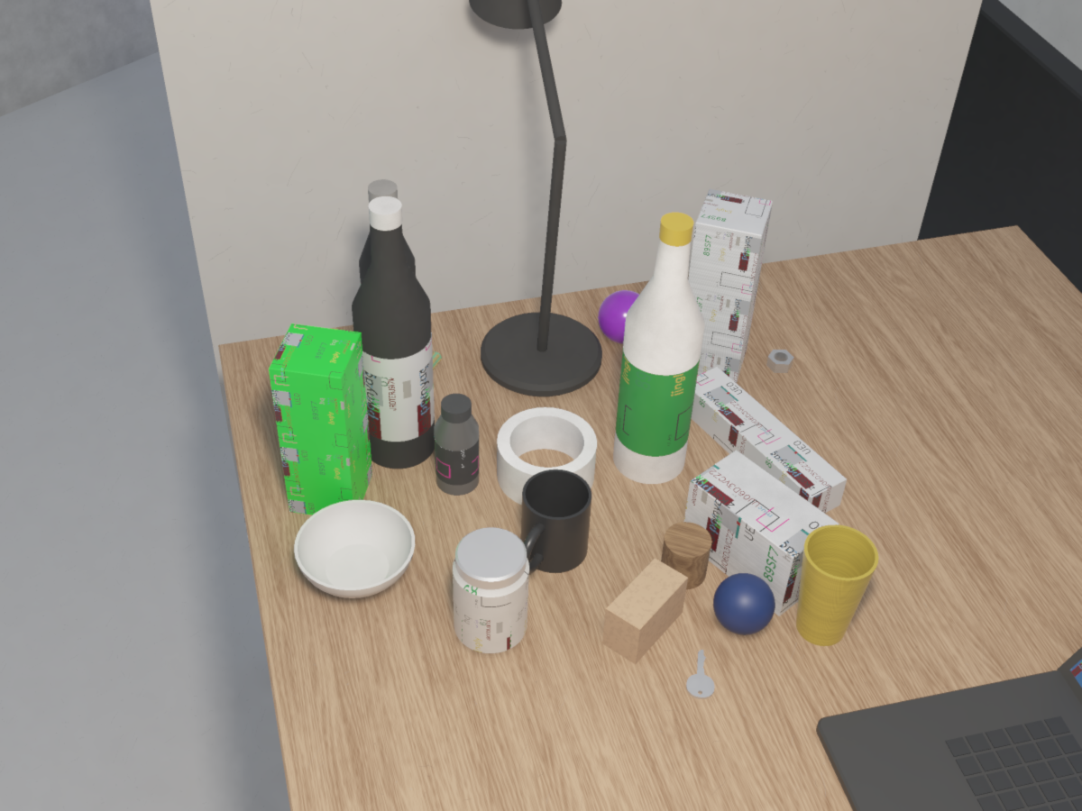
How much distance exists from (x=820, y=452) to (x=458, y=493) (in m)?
0.39

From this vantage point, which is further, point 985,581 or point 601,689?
point 985,581

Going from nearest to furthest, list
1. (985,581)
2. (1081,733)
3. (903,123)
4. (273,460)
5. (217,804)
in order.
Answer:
1. (1081,733)
2. (985,581)
3. (273,460)
4. (903,123)
5. (217,804)

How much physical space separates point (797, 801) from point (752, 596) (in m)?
0.18

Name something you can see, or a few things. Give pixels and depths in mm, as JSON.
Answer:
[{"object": "ball", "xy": [744, 604], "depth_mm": 1177}, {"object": "bottle", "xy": [660, 364], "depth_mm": 1245}]

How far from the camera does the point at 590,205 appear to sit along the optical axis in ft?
5.87

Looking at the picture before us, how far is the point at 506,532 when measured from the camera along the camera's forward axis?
1.16 metres

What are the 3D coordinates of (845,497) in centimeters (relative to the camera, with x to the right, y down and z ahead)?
(31.4, 9.5, 134.8)

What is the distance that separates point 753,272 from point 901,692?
453mm

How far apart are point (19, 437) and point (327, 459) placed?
166.8cm

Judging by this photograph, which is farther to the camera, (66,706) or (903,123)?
(66,706)

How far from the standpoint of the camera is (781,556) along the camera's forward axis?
1187 mm

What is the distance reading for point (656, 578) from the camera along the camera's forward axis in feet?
3.92

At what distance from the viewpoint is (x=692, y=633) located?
1.21 m

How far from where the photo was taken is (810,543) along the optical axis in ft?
3.84

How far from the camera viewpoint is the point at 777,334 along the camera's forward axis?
5.061 ft

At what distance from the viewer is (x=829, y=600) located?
3.786 ft

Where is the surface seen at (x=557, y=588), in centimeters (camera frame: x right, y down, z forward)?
(1.6, 17.5, 124.8)
